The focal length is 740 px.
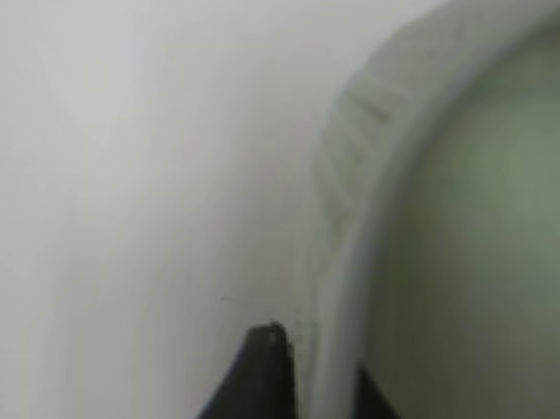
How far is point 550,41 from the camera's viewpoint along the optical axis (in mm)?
166

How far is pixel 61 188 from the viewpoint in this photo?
0.682ft

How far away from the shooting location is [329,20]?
0.209 metres

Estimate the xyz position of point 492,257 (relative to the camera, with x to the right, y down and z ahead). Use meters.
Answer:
(0.049, 0.011, 0.171)

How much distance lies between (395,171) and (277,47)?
61 mm

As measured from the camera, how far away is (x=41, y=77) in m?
0.202

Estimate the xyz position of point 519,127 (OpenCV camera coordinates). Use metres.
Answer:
(0.054, -0.018, 0.167)

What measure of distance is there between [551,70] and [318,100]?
0.222 feet

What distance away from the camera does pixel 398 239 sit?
16.9 centimetres

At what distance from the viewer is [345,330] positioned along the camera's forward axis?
0.172 m

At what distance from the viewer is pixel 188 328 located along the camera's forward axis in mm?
220

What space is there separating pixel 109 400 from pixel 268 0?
0.124 meters

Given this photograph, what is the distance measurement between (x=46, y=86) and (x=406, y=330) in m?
0.115

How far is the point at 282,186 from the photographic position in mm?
215

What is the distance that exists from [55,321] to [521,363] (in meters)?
0.127

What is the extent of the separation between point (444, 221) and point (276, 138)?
0.063 metres

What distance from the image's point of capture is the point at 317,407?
0.095 meters

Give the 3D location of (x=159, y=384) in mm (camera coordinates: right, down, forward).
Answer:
(-35, 52, 221)
